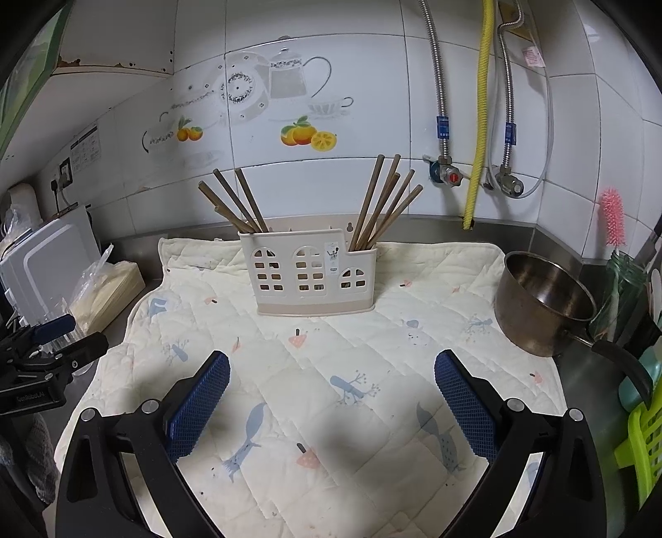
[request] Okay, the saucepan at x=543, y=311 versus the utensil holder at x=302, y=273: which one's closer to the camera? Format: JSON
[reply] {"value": "saucepan"}
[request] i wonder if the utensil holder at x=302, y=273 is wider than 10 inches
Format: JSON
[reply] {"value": false}
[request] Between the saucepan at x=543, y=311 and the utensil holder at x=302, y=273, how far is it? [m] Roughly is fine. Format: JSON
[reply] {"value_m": 0.34}
